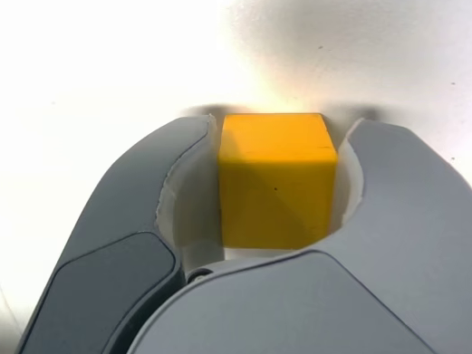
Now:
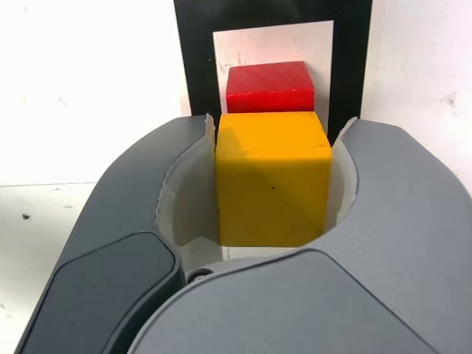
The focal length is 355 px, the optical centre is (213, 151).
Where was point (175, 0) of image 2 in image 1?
hidden
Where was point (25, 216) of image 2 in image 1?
out of view
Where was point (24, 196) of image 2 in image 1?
out of view
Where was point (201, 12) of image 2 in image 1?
hidden
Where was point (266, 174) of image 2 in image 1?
moved
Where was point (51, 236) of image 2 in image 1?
out of view
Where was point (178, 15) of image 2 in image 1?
hidden
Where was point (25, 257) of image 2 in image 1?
out of view
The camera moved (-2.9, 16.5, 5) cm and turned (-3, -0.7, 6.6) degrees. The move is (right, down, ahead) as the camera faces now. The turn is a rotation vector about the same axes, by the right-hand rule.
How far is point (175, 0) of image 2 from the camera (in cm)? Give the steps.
In image 1: hidden, so can't triangulate
Estimated depth ≈ 17.8 cm
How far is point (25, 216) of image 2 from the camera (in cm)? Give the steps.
In image 1: out of view, so can't triangulate
Estimated depth ≈ 26.6 cm
